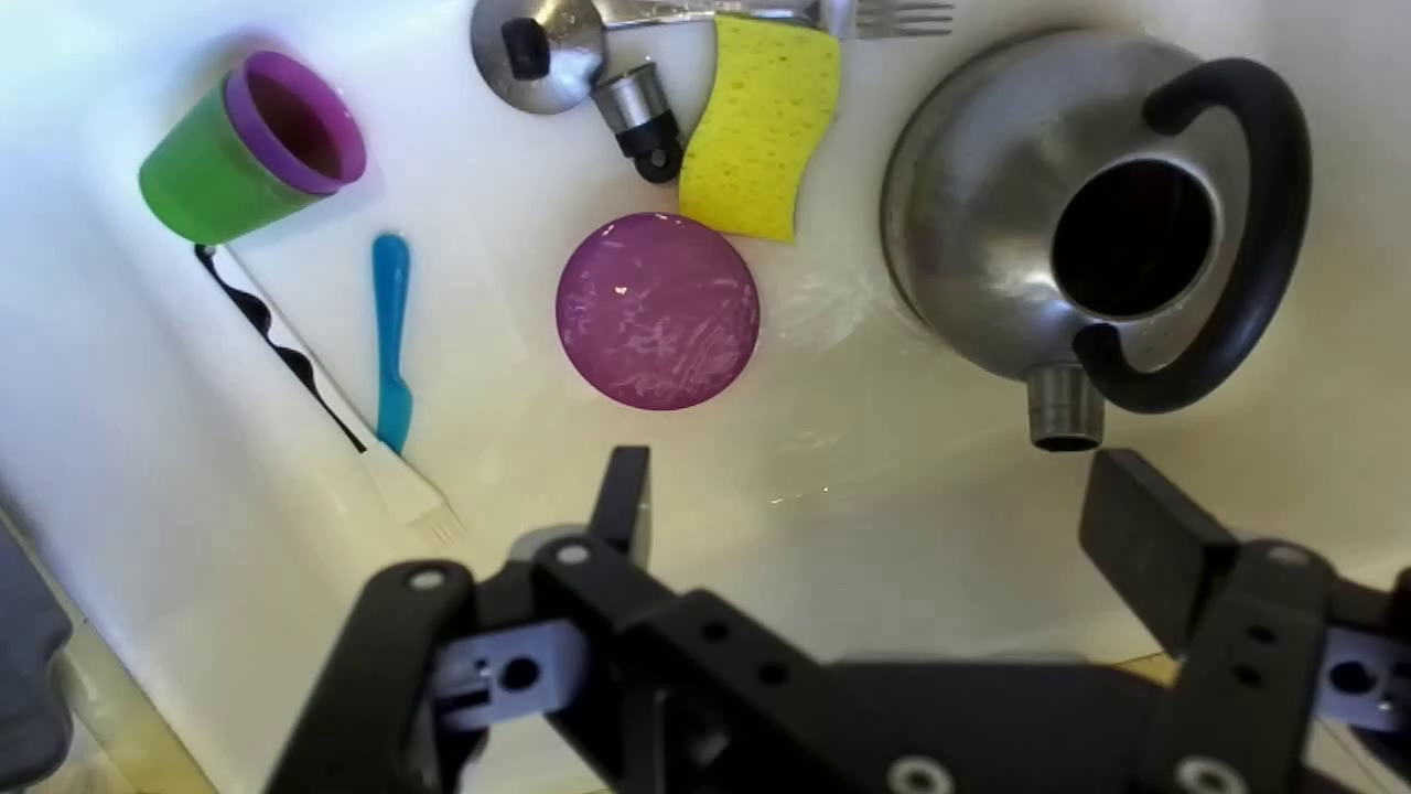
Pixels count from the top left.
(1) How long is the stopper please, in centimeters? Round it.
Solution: around 6 cm
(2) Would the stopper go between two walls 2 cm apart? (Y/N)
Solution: N
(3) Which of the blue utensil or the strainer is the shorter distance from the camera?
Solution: The strainer is closest.
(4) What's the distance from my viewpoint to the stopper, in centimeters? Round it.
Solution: It's 45 cm away.
